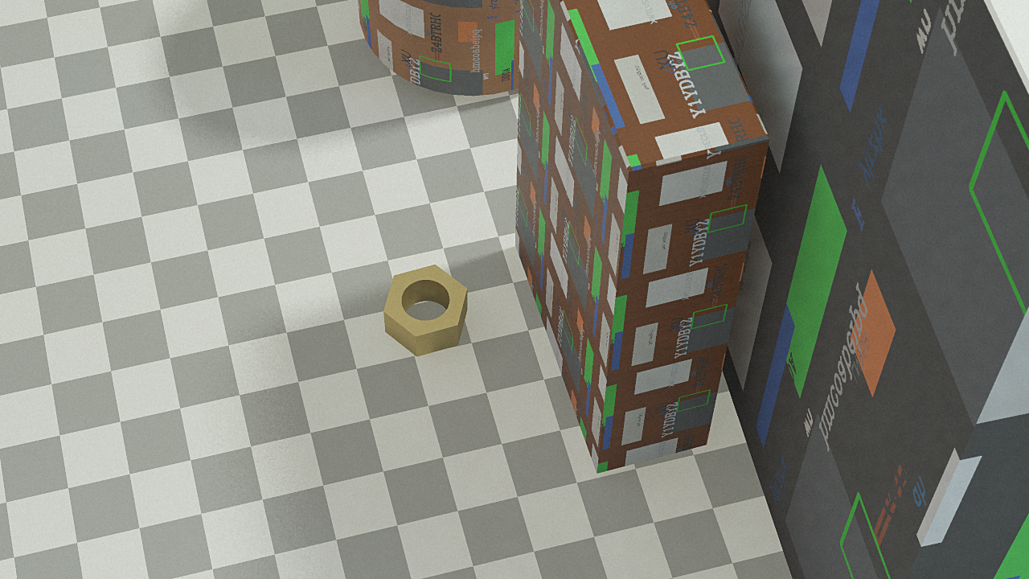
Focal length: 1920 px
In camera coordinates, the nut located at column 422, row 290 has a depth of 661 millimetres.
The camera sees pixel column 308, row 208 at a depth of 687 millimetres.
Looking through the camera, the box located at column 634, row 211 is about 505 millimetres away.
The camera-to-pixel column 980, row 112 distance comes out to 389 millimetres.
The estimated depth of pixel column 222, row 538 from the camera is 617 millimetres.
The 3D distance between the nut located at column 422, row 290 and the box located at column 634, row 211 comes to 169 millimetres.
